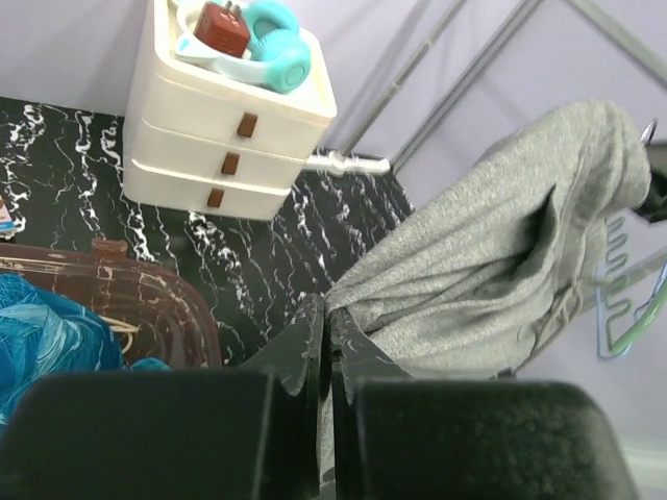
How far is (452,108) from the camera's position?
106.2cm

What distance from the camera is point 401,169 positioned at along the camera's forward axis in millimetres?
1203

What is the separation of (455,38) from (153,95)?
0.699 meters

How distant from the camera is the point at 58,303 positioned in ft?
1.388

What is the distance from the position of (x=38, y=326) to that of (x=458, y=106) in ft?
3.317

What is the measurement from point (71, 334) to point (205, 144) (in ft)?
1.093

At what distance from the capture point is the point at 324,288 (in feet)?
2.477

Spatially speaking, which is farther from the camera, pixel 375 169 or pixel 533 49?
pixel 375 169

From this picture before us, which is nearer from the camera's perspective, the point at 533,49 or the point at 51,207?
the point at 51,207

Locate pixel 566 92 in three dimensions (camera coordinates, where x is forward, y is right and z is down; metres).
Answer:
(0.845, 0.487, -0.340)

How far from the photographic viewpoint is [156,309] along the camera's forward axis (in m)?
0.496

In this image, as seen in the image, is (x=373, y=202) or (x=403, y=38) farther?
(x=373, y=202)

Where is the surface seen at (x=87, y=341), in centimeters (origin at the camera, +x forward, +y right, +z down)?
(39.3, -24.2, 8.5)

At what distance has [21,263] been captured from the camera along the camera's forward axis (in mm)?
421

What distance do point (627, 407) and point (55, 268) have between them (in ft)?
3.227

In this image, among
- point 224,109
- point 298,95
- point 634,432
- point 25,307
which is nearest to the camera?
point 25,307

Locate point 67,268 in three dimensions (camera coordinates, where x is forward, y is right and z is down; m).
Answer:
(0.448, -0.298, 0.016)

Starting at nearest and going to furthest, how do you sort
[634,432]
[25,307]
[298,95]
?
1. [25,307]
2. [298,95]
3. [634,432]

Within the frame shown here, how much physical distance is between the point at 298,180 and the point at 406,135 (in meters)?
0.405

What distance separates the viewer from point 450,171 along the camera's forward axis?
1.077m

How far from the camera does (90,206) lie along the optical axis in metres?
0.609

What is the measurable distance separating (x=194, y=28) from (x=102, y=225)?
310 mm

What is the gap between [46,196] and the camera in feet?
1.913
